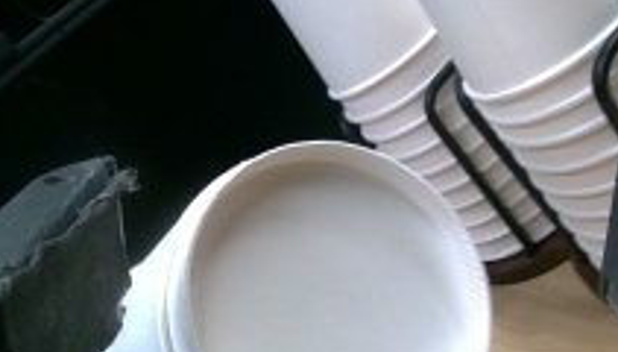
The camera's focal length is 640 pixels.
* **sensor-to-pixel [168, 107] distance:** 1.2 metres.
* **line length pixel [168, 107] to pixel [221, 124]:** 0.1 metres.
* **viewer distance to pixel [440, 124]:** 0.3 metres.
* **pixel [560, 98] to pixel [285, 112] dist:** 1.1 metres.
